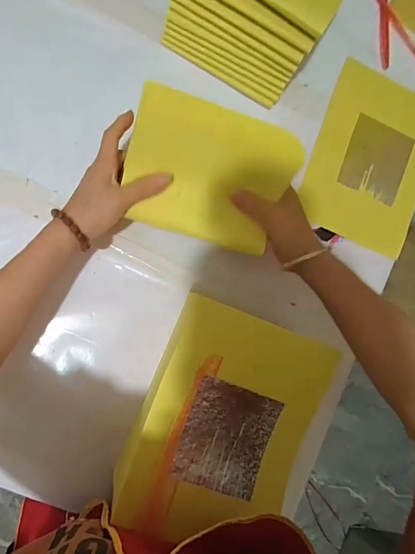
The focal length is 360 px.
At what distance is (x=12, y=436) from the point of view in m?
0.393

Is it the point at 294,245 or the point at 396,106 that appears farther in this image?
the point at 396,106

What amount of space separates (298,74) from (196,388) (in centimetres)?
43.5

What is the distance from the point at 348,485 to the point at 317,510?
0.519 ft

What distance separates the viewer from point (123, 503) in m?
0.316

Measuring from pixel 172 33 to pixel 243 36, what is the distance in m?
0.085

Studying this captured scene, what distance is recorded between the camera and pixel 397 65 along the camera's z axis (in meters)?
0.552

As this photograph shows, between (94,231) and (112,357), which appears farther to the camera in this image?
(112,357)

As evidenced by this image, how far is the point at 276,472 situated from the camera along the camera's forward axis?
36.5 cm

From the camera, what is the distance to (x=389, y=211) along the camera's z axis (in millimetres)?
527

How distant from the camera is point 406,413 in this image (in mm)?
320

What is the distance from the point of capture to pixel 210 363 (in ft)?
1.157

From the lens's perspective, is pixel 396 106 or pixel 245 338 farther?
pixel 396 106

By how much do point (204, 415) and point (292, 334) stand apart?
0.401 feet

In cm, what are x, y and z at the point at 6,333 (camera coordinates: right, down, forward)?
(-17.8, 5.1, 30.2)

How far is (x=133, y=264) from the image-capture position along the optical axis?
455 mm

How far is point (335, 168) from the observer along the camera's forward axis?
20.40 inches

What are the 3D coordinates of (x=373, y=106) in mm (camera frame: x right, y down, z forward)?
(218, -224, 533)

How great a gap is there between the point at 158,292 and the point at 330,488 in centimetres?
142.5

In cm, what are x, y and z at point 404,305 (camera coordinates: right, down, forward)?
(77.5, 12.5, 153.3)

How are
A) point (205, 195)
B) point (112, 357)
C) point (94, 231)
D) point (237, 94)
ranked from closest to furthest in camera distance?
point (94, 231) < point (205, 195) < point (112, 357) < point (237, 94)

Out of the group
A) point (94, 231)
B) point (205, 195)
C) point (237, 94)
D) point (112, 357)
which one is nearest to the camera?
point (94, 231)

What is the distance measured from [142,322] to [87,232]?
0.153 metres
